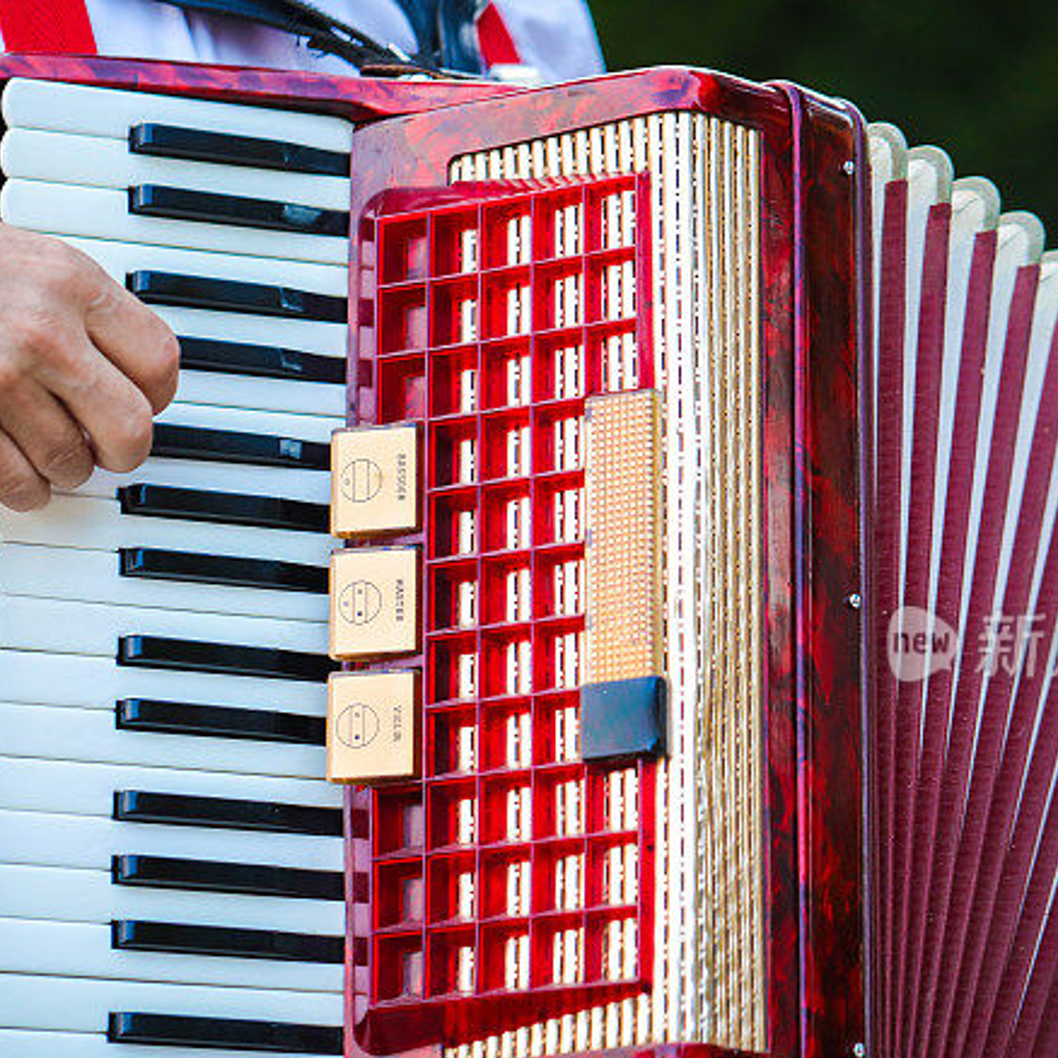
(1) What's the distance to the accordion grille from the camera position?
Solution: about 106.6cm
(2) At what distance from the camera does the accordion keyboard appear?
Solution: about 110.0cm
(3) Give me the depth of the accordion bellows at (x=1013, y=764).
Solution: about 122.7cm
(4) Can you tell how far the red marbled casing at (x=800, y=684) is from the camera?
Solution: about 107.9cm
